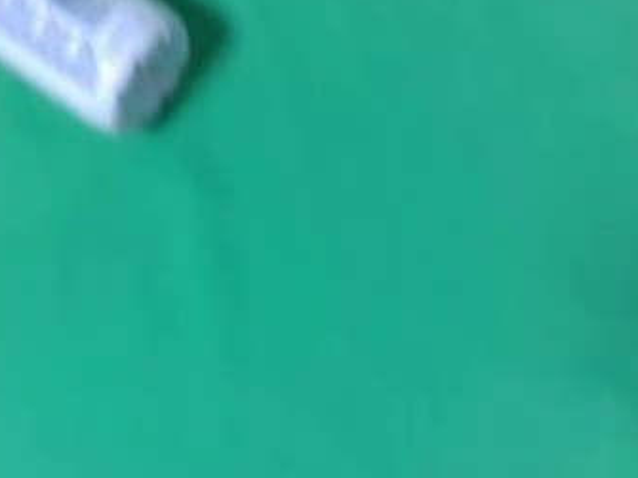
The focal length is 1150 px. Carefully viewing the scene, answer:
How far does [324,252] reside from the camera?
0.426 meters

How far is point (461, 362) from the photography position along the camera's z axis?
415 millimetres

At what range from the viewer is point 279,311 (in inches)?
16.67

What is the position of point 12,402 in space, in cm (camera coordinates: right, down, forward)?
(-11.5, 6.1, 42.6)

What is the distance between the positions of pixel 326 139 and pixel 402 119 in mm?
29

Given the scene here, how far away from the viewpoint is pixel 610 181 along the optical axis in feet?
1.382

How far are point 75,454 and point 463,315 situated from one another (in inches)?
5.97

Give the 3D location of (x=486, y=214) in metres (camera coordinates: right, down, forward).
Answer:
(0.060, -0.009, 0.423)

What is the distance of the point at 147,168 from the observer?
0.437 meters

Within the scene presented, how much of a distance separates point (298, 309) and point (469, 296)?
62 millimetres

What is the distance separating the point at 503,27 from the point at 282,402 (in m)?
0.158

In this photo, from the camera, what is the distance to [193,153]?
436mm

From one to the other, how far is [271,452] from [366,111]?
130 millimetres

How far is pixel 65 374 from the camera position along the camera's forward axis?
1.400ft

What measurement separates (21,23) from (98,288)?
9.9 centimetres

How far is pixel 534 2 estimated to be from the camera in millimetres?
434

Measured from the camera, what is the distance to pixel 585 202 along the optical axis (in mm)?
421

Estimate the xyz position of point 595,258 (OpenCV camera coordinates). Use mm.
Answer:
(98, 7, 417)
